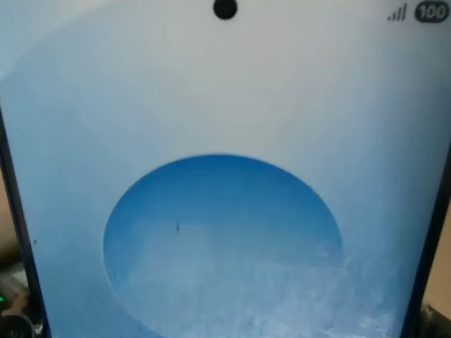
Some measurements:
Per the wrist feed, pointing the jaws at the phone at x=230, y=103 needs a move up.
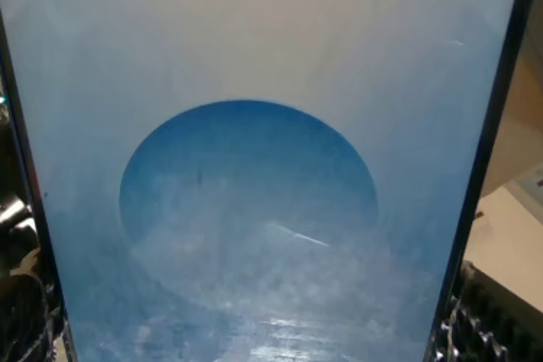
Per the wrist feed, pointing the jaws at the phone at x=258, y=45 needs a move up.
